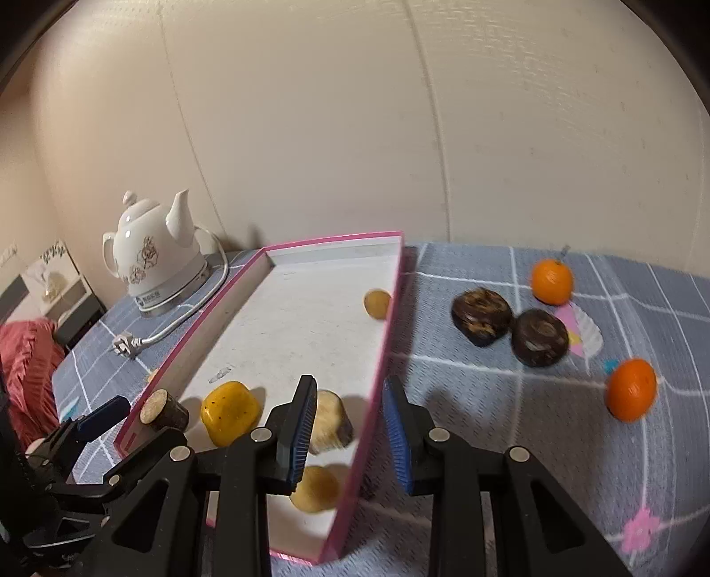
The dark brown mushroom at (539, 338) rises 23 mm from the table.
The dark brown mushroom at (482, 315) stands 26 mm high.
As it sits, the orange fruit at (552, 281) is 33 mm tall.
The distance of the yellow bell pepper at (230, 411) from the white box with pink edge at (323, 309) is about 130 mm.
